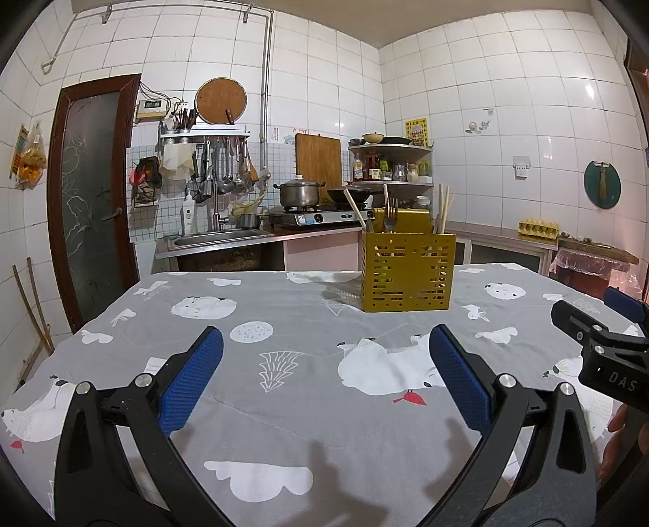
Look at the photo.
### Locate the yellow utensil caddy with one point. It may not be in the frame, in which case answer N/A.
<408, 273>

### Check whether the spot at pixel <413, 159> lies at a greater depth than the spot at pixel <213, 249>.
yes

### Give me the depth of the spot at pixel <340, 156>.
201.2 centimeters

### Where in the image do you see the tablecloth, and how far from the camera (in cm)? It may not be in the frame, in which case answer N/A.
<284, 324>, 35.6 centimeters

